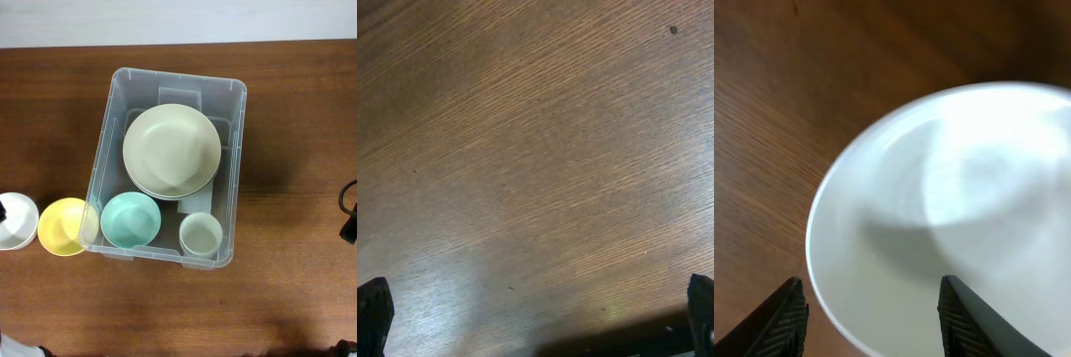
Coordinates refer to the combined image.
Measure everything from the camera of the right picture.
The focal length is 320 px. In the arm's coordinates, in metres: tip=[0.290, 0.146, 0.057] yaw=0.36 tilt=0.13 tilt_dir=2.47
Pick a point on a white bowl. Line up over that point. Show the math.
White bowl: at (993, 218)
Spot straight below the gripper: (882, 207)
Gap right in the image ≈ 0.053 m
Gap up in the image ≈ -0.005 m
Image right, in the arm's axes = (cos(yaw), sin(yaw)) = (cos(0.36), sin(0.36)) = (0.936, 0.352)
Image up, in the arm's axes = (-sin(yaw), cos(yaw)) = (-0.352, 0.936)
Move = gap right · image right + gap up · image up = 0.053 · (0.936, 0.352) + (-0.005) · (-0.352, 0.936) = (0.051, 0.014) m
New position = tip + move = (0.290, 0.146) + (0.051, 0.014) = (0.341, 0.160) m
Length of the move = √(0.051² + 0.014²) = 0.053 m
Lined up before the move (within 0.02 m)? 0.053 ≥ 0.02, so no
